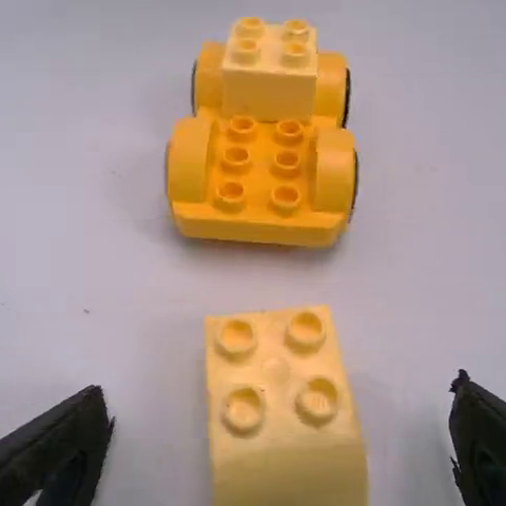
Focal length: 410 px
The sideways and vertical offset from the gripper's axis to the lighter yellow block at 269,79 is 3 millimeters to the left and 66 millimeters up.
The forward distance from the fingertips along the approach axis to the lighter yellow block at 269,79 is 78 millimeters.
